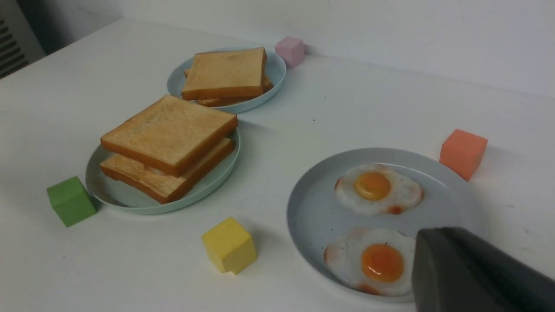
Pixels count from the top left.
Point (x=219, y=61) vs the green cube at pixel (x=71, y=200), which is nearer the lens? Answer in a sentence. I'd say the green cube at pixel (x=71, y=200).
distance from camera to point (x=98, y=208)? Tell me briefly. 45.3 cm.
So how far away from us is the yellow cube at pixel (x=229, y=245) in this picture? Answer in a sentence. I'd say 35.2 cm.
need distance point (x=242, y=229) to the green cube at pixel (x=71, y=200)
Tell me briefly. About 19.9 cm apart.
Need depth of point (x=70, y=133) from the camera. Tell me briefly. 57.0 cm from the camera.
